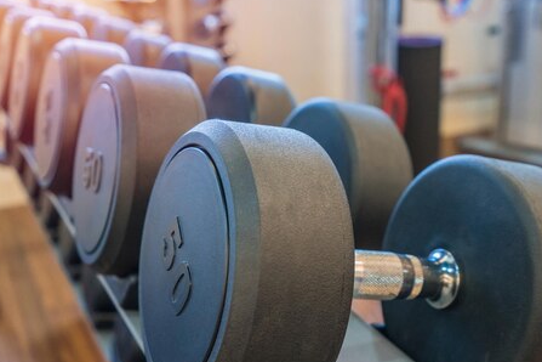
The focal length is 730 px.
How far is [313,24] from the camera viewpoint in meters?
3.47

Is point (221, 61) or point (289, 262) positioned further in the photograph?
point (221, 61)

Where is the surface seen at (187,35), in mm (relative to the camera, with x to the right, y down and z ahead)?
(-358, -621, 3153)

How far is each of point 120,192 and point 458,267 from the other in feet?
1.11

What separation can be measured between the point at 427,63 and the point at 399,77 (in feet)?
0.40

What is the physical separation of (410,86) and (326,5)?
79 centimetres

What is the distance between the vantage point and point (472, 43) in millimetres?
3917

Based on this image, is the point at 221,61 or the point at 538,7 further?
the point at 538,7

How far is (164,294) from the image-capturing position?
0.58m

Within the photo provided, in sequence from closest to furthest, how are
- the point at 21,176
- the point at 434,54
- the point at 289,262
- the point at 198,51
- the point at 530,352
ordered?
the point at 289,262
the point at 530,352
the point at 198,51
the point at 21,176
the point at 434,54

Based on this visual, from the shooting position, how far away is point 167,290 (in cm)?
58

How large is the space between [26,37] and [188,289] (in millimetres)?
857

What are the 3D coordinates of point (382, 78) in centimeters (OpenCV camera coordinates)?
(43, -40, 282)

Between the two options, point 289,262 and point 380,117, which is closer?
point 289,262

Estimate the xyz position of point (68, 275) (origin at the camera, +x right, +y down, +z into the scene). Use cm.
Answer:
(-33, 15, 118)

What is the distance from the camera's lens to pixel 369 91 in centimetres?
291

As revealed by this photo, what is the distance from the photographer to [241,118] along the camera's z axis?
3.14 feet

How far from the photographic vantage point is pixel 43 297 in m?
2.16

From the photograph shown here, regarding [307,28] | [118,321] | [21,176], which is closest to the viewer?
[118,321]

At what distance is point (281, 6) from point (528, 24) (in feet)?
3.72

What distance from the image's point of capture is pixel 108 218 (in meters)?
0.75

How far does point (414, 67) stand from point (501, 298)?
93.4 inches

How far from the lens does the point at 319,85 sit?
3.56 meters
